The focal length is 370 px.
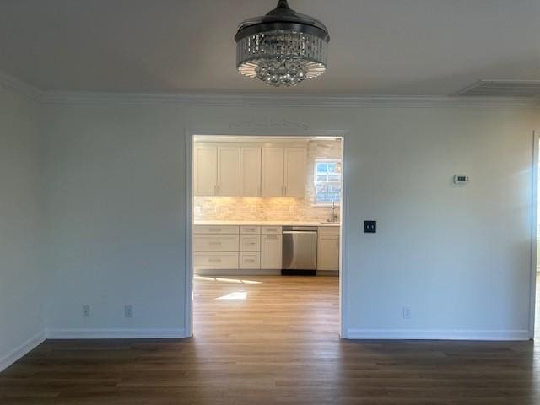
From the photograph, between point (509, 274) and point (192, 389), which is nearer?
point (192, 389)

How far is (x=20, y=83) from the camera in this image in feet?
10.3

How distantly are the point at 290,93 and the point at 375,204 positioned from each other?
1.36m

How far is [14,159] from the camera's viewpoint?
3.14 meters

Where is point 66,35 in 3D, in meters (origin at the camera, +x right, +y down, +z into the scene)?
(-1.21, -1.00, 2.21)

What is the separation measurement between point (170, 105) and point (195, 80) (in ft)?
1.94

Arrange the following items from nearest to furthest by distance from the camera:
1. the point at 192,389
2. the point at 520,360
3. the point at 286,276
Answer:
the point at 192,389
the point at 520,360
the point at 286,276

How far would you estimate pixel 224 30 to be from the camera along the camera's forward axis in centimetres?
214

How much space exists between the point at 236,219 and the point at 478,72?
4910 millimetres

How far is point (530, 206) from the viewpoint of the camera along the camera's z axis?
3.62 m

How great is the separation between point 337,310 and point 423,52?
3.15 metres

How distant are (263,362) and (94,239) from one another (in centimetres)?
198

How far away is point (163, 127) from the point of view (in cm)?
361

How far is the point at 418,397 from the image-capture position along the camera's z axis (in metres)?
2.68

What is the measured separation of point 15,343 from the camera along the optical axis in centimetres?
319

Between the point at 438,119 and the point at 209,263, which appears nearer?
the point at 438,119

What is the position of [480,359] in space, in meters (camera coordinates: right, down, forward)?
(1.86, 1.39, 3.29)

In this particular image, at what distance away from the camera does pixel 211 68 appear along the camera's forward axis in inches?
111

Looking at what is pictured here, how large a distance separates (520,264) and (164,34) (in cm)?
376

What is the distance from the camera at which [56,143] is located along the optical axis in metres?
3.55

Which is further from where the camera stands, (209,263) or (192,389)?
(209,263)

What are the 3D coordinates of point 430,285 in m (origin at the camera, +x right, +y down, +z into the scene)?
(1.59, 0.82, 3.67)

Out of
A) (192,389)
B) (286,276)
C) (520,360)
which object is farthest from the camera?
(286,276)
